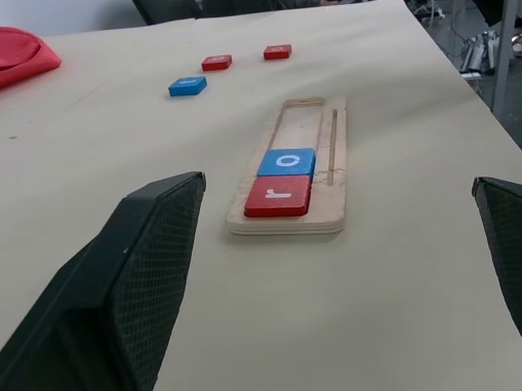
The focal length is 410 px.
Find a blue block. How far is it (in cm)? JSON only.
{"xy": [280, 161], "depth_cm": 24.1}
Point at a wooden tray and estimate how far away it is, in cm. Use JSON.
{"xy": [309, 122], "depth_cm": 30.7}
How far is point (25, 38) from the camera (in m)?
0.55
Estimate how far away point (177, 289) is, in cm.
8.3
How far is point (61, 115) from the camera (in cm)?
40.8
